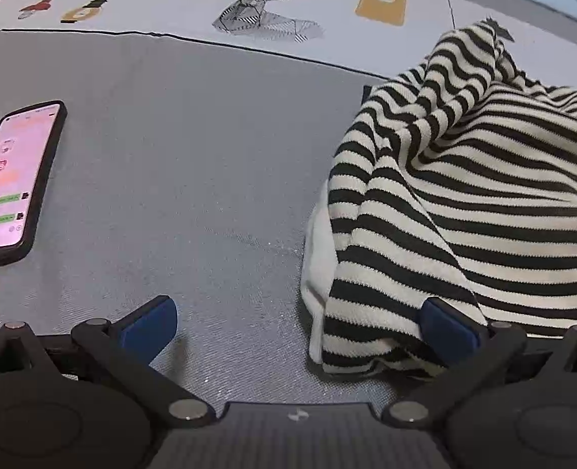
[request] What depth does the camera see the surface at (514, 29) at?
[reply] I'd estimate 446mm.
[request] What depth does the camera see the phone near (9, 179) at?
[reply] I'd estimate 241mm.
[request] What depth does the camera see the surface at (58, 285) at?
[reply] I'd estimate 211mm.
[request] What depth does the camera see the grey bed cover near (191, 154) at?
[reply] I'd estimate 271mm.
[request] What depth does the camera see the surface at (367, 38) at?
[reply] I'd estimate 373mm.
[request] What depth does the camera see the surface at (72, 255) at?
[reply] I'd estimate 222mm.
